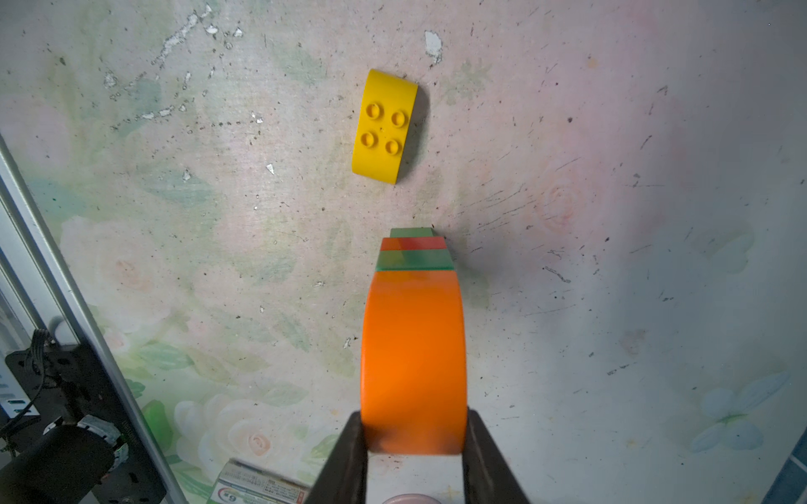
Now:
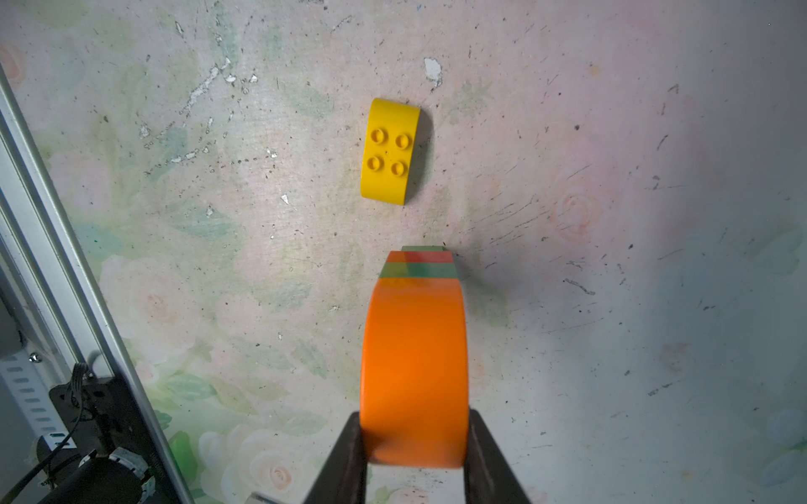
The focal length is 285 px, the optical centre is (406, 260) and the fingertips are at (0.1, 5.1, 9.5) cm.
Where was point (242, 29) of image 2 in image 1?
out of view
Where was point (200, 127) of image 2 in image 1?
[176, 82]
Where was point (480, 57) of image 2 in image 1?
[482, 36]
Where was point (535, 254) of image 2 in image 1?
[519, 241]
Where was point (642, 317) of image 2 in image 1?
[610, 305]
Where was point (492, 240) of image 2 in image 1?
[479, 226]
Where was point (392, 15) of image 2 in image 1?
out of view
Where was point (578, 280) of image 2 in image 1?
[556, 268]
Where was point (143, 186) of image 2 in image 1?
[110, 142]
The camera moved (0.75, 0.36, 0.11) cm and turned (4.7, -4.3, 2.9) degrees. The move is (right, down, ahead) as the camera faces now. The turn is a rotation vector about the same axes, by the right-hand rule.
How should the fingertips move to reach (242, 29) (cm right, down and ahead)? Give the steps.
Match in image 1: out of view, so can't triangulate
Depth ~ 19.1 cm
Right of the camera ~ -11.1 cm
Down from the camera ~ -14.5 cm
From the fingertips = (right, down, depth) - fingertips = (-11.1, -14.5, 19.1) - (0.1, 5.1, 9.5) = (-11.2, -19.6, 9.6) cm
If I closed now, would that point be between the fingertips? no
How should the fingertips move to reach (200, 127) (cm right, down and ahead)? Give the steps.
Match in image 1: (176, 82)
Lens distortion: small
With the camera's turn undone = (176, 82) rotated by (-4.7, 4.3, -2.9) degrees = (211, 131)
Disparity in x = 211 - 200 = 11 px
Pixels from centre = 211 - 406 = -195 px
Depth = (focal length * move right - pixels from centre * move ahead) / disparity = (285 * 0.75 - (-195) * 0.11) / 11 = (213.75 - (-21.45)) / 11 = 235.2 / 11 = 21.4 cm
Right of the camera ~ -15.6 cm
Down from the camera ~ -9.3 cm
From the fingertips = (right, down, depth) - fingertips = (-15.6, -9.3, 21.4) - (0.1, 5.1, 9.5) = (-15.7, -14.4, 11.9) cm
If I closed now, would that point be between the fingertips? no
